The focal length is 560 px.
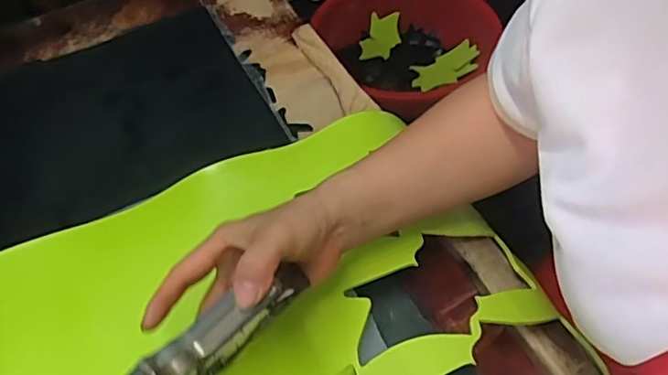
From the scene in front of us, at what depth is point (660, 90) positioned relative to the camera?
0.799 feet

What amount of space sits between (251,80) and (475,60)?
2.274 ft

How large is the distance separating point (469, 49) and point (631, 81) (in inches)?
39.96

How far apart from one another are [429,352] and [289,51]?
418 millimetres

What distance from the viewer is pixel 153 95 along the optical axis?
25.03 inches

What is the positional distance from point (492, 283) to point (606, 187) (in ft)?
0.69

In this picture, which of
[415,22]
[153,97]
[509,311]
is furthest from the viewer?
[415,22]

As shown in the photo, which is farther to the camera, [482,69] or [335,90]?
[482,69]

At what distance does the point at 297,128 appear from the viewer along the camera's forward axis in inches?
23.83

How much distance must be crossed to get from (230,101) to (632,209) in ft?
1.51

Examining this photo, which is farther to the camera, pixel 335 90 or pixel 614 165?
pixel 335 90

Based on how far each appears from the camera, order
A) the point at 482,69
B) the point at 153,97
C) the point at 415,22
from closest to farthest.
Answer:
1. the point at 153,97
2. the point at 482,69
3. the point at 415,22

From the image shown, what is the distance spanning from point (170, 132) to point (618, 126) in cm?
46.7

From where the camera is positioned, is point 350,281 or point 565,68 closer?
point 565,68

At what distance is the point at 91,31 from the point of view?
0.72m

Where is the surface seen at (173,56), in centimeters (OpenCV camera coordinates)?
(-19.6, -16.0, 68.2)

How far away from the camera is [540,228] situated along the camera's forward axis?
0.57m

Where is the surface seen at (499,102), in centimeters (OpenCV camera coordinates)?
(11.9, -6.1, 40.1)

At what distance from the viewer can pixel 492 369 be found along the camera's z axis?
0.44 meters

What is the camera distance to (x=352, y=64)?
1.24 meters

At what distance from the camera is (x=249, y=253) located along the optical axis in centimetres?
32.3

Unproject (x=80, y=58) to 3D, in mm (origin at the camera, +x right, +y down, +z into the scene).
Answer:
(-311, -157, 684)

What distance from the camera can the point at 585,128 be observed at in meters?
0.27
